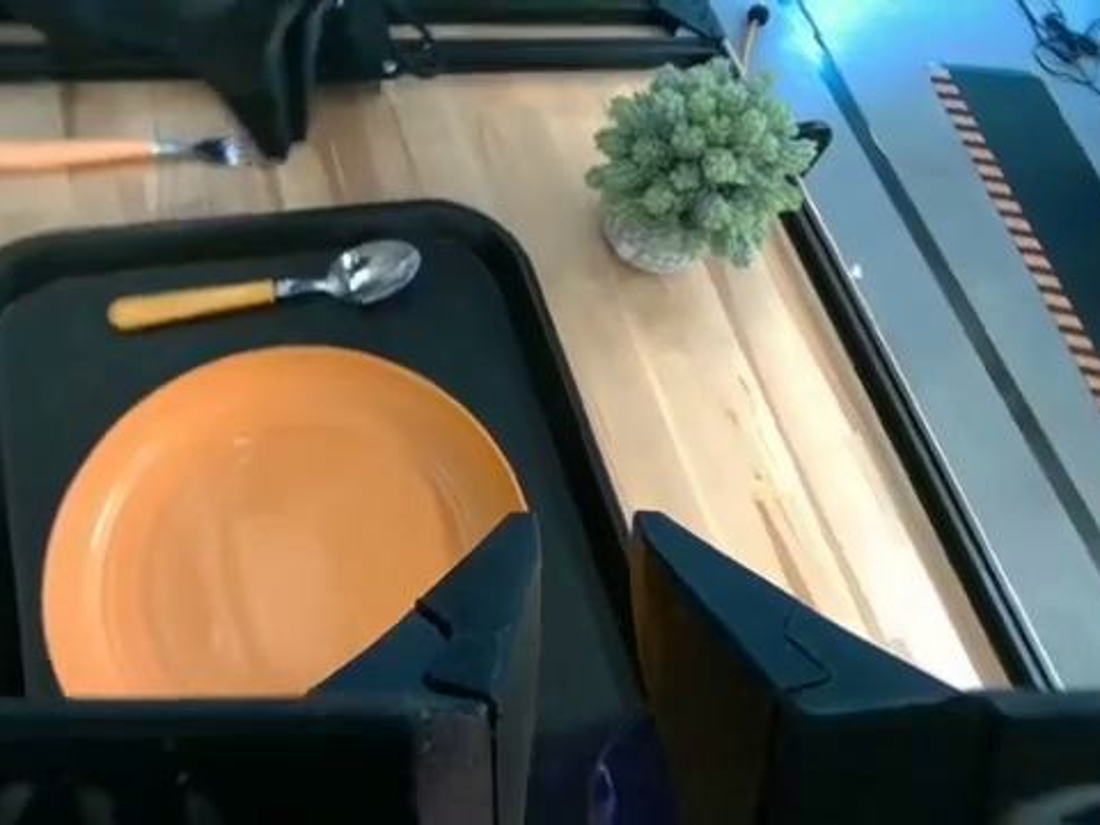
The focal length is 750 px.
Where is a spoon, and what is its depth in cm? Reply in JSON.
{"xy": [374, 266], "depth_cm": 50.6}
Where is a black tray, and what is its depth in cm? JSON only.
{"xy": [42, 374], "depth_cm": 42.9}
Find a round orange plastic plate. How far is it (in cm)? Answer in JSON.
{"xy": [296, 482], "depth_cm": 43.7}
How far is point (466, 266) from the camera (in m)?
0.54
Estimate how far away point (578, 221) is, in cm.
58.6
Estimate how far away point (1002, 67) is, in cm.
243.1
